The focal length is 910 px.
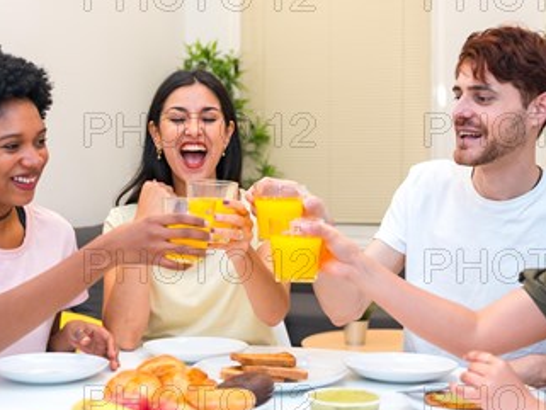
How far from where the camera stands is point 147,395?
1.27 m

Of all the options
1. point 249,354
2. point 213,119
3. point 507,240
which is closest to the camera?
point 249,354

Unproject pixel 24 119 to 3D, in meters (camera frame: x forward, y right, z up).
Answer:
(1.99, -0.55, 0.19)

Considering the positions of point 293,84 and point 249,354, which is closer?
point 249,354

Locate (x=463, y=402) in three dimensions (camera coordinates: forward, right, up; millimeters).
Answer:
(1470, 304, -315)

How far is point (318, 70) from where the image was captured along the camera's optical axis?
5902 mm

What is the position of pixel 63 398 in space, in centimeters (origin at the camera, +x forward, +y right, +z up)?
(157, -36, -33)

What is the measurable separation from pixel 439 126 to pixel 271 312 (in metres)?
3.53

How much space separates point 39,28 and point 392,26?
2.31m

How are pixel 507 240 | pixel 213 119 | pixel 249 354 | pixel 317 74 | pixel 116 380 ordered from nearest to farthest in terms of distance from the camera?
1. pixel 116 380
2. pixel 249 354
3. pixel 507 240
4. pixel 213 119
5. pixel 317 74

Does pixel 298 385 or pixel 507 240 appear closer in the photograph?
pixel 298 385

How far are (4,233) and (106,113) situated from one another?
3161mm

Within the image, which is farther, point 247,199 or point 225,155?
point 225,155

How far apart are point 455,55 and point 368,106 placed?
63 cm

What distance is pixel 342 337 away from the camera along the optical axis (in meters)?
3.96

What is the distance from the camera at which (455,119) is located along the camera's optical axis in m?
2.18

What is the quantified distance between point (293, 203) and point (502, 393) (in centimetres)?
54

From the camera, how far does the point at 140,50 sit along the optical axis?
5.44m

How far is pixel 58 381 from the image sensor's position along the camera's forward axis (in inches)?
65.4

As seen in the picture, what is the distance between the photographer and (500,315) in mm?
1733

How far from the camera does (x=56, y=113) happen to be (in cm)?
456

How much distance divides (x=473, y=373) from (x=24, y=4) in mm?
3467

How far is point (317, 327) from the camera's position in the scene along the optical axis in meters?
4.64
